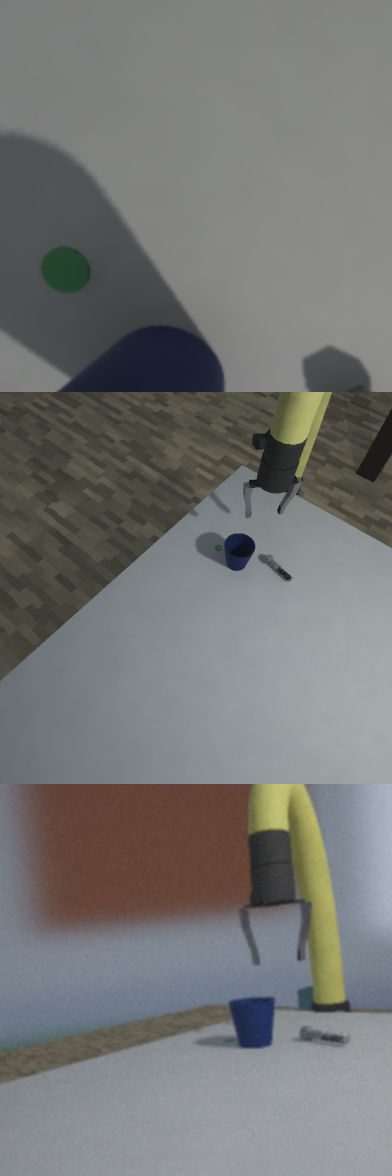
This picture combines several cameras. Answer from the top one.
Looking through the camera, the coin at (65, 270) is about 285 mm away.
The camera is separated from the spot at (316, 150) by 251 mm.
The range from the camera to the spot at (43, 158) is 276 mm.
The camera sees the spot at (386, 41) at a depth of 235 mm.
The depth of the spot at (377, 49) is 236 mm.
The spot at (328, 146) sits 249 mm from the camera.
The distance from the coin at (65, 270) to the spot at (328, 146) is 129 mm.
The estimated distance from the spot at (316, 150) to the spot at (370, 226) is 41 mm.
